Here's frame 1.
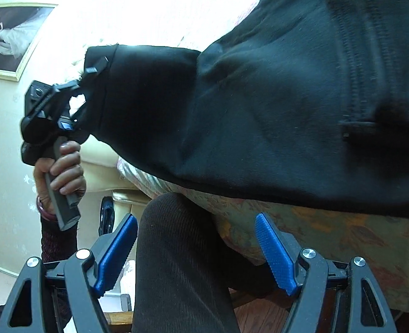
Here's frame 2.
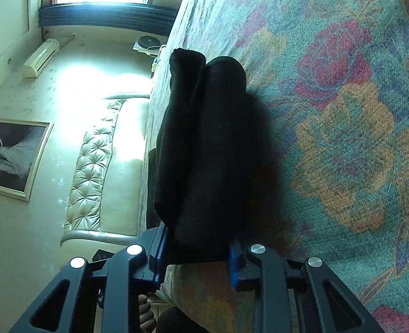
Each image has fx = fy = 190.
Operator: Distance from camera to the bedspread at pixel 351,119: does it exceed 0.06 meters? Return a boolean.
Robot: True
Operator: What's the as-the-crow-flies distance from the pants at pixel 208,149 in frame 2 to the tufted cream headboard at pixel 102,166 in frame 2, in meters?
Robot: I get 1.400 meters.
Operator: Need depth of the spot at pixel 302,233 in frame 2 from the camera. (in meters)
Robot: Its depth is about 0.101 meters.
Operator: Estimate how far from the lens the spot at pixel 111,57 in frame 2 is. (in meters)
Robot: 2.235 meters.
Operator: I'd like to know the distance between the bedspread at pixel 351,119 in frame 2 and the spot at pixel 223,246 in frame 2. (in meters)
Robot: Estimated: 0.100 meters.
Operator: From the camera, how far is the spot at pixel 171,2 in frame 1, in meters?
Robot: Estimated at 1.096 meters.
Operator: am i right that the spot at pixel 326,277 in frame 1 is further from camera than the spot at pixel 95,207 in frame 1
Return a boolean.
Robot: False
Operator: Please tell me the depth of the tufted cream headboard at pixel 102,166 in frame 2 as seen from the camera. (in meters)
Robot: Its depth is about 1.292 meters.
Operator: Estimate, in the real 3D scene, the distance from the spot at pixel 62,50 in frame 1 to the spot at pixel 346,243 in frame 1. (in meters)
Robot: Estimated: 1.844 meters.
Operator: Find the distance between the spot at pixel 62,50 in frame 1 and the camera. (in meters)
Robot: 1.019 meters.
